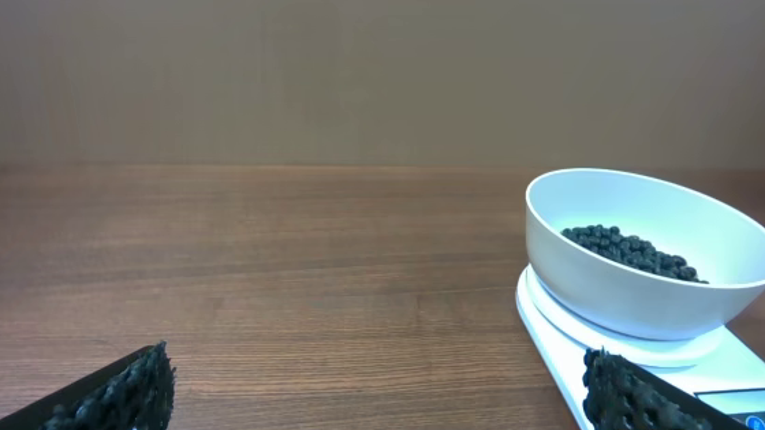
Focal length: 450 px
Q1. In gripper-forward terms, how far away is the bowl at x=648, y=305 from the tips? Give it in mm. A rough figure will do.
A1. Approx. 145 mm

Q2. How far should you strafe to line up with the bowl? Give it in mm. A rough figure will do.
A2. Right 156 mm

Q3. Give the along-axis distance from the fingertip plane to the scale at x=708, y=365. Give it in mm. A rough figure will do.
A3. Approx. 158 mm

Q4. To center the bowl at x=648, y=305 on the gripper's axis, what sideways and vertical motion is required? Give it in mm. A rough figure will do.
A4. Right 156 mm, then down 93 mm

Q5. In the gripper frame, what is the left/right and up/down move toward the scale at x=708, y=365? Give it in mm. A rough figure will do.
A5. Right 221 mm, then down 154 mm

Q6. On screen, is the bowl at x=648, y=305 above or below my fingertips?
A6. Above

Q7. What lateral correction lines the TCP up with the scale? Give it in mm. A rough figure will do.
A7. Right 221 mm

